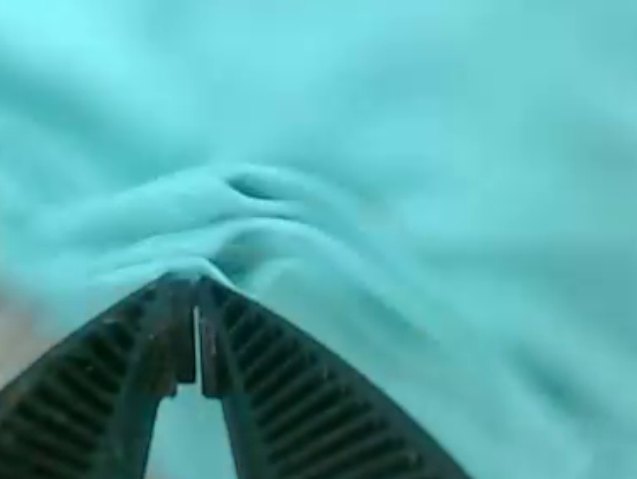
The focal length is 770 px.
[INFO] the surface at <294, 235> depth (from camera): 5.8 inches.
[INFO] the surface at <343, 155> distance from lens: 5.8 inches.
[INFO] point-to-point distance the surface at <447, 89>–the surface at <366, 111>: 0.6 inches.
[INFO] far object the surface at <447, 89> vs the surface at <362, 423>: The surface at <447, 89>.
